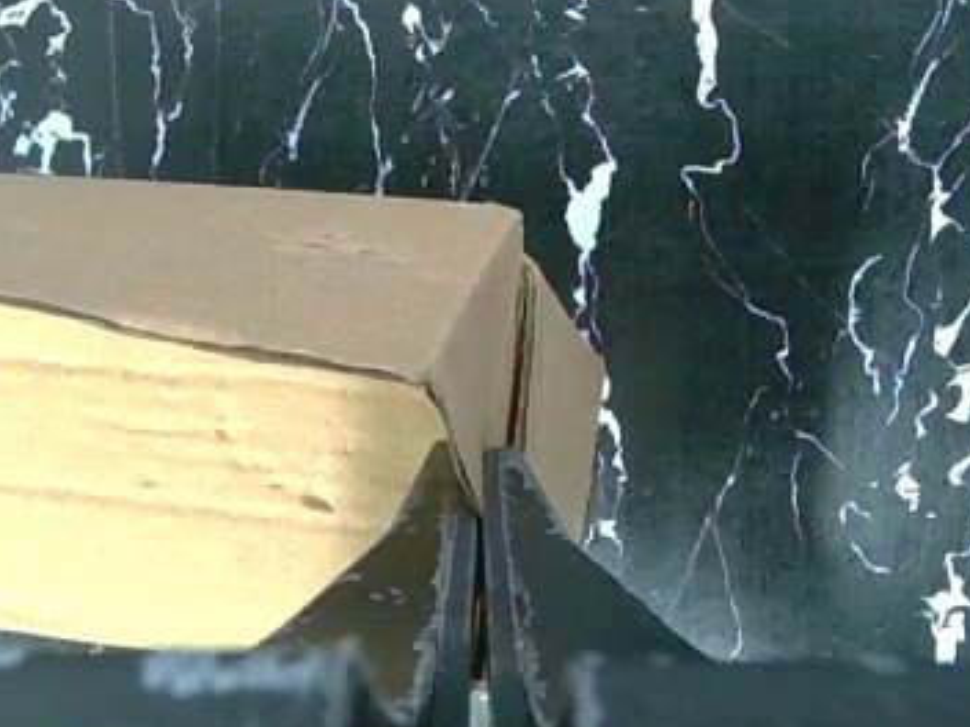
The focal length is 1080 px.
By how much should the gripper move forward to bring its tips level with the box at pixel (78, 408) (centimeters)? Approximately 0.9 centimeters
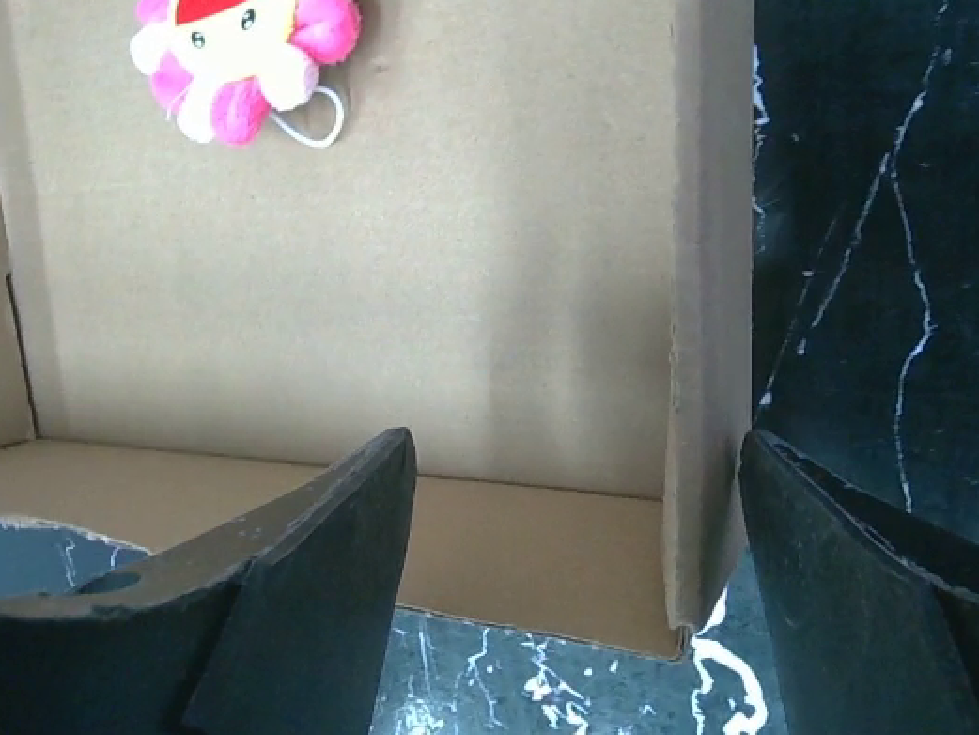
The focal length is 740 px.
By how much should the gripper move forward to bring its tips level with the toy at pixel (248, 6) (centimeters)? Approximately 10.0 centimeters
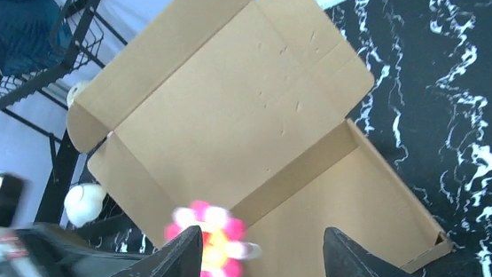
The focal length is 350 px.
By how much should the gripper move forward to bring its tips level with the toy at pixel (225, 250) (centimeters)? Approximately 5.3 centimeters
